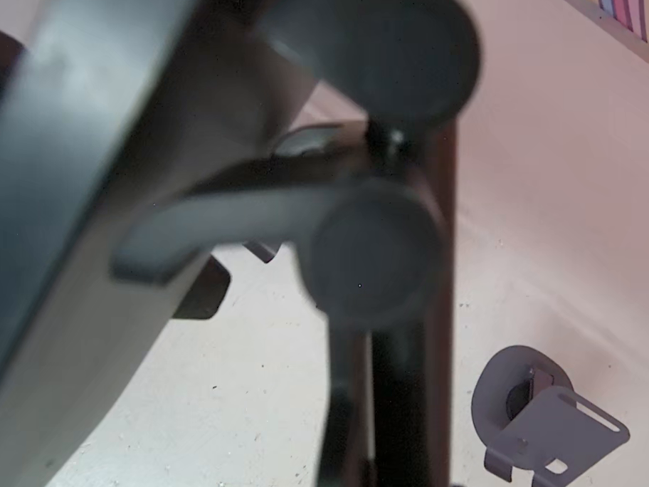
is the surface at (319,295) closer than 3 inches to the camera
Yes.
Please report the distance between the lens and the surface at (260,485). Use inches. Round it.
14 inches.
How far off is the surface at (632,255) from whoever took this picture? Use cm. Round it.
38 centimetres.
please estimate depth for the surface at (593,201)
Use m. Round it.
0.39 metres.
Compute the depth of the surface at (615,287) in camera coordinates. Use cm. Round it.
38 centimetres.
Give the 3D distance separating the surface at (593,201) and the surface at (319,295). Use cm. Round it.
41 centimetres.
